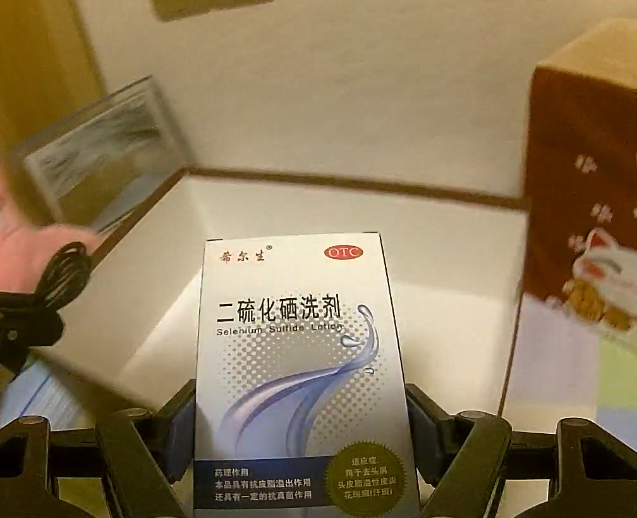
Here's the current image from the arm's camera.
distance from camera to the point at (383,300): 13.6 centimetres
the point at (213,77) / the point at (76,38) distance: 22.0 centimetres
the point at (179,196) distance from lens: 47.1 centimetres
